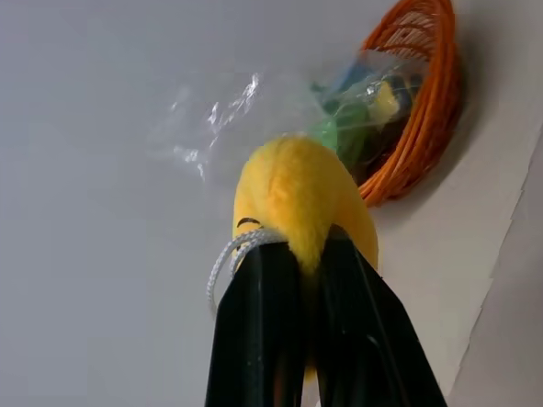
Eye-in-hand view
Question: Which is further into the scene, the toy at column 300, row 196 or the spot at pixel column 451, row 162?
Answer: spot at pixel column 451, row 162

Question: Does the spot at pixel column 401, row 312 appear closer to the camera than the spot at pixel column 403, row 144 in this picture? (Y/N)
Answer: Y

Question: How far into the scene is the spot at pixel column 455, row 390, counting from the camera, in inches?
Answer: 10.0

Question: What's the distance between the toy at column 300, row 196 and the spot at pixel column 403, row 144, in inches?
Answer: 10.7

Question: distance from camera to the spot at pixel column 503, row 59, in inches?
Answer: 13.1

